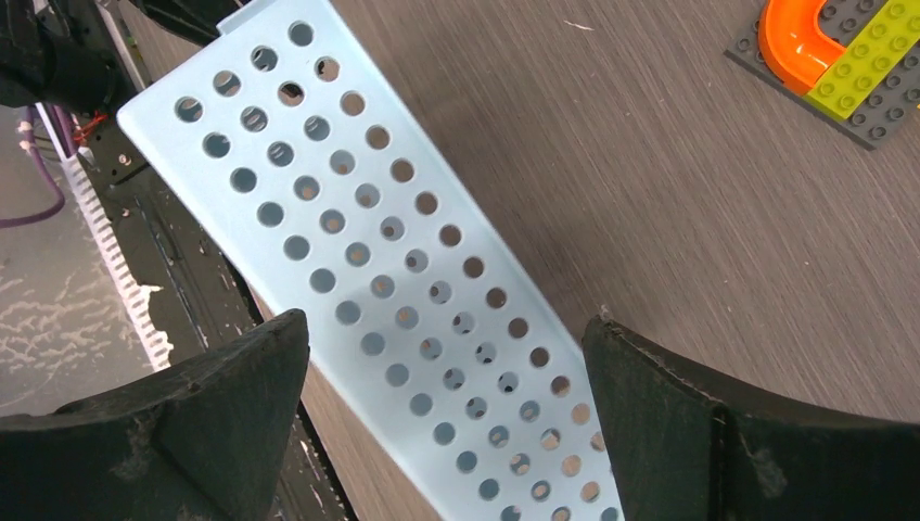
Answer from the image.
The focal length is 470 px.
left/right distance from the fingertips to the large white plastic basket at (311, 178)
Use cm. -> 4.6 centimetres to the left
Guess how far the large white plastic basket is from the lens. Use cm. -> 16.1 centimetres
